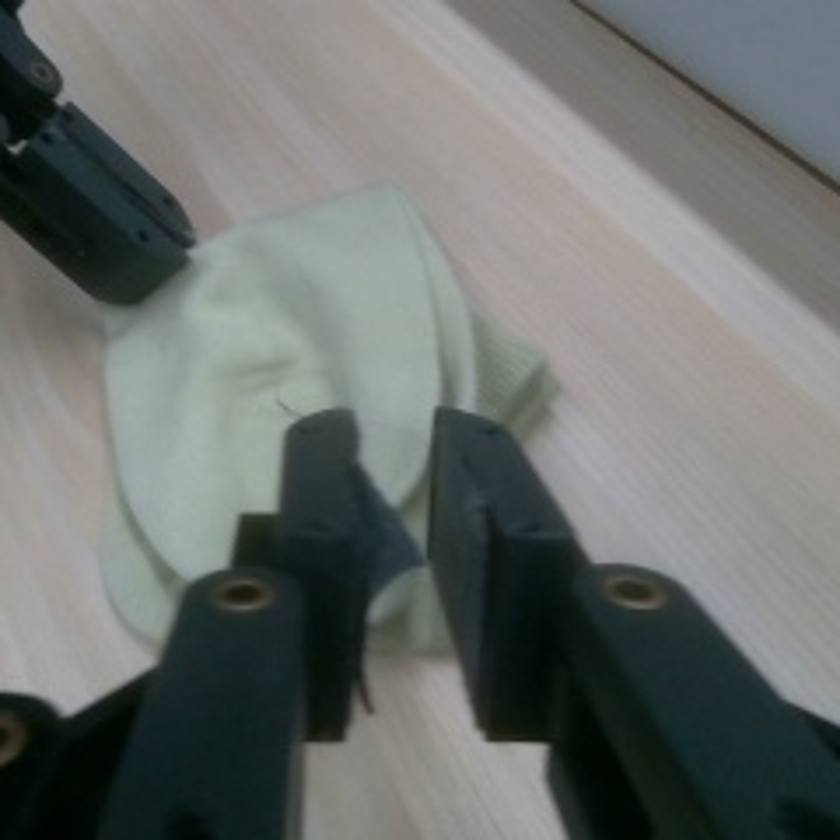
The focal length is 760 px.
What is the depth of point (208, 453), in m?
0.154
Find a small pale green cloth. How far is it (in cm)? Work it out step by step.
Location: (313, 320)
Edges: (116, 466), (480, 322)
Apparent span = sqrt((480 - 116)^2 + (466 - 322)^2) = 391 px
Actual span: about 8.1 cm
Distance from the camera = focal length * actual span / apparent span = 760 * 8.1 / 391 = 15.7 cm
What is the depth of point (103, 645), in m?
0.154
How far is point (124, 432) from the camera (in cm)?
16.6
